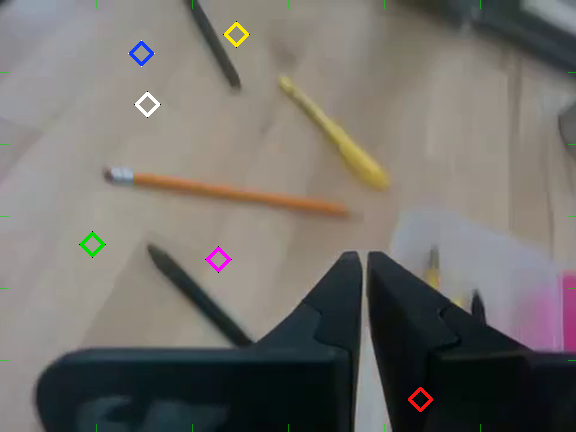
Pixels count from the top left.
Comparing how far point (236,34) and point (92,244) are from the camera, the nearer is point (92,244).
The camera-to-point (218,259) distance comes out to 27 cm.
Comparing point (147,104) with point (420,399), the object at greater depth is point (147,104).
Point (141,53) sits 34 cm from the camera.
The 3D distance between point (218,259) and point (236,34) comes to 23 cm.
